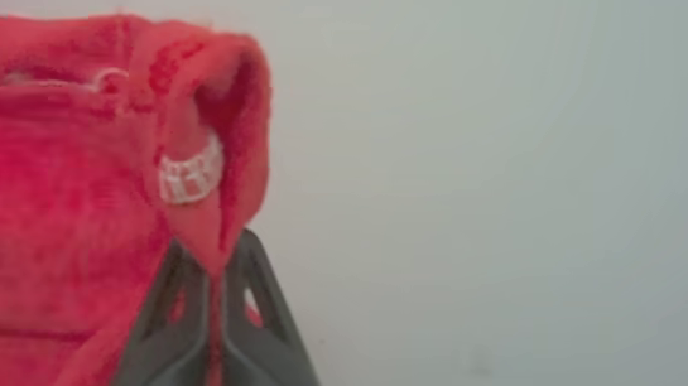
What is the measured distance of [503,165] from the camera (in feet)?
0.73

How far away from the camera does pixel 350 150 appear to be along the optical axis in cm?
22.4

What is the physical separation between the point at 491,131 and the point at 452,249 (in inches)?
2.01

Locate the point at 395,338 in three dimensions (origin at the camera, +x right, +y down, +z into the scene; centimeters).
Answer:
(2.0, 6.0, 27.6)

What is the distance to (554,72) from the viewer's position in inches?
7.93

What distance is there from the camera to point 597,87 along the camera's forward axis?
0.20 m

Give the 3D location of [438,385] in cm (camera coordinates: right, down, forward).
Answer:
(3.9, 8.2, 29.0)

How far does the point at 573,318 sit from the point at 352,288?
0.08 metres

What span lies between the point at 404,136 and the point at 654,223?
0.09m

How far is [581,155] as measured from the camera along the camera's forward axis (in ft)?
0.72

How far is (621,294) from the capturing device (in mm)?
252

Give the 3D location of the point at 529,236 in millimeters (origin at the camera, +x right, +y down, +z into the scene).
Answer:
(64, 15, 240)

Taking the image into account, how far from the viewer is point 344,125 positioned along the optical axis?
218 mm

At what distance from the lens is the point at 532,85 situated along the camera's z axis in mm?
205

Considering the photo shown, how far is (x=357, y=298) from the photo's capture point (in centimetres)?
26.5

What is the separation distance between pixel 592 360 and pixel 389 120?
132 millimetres
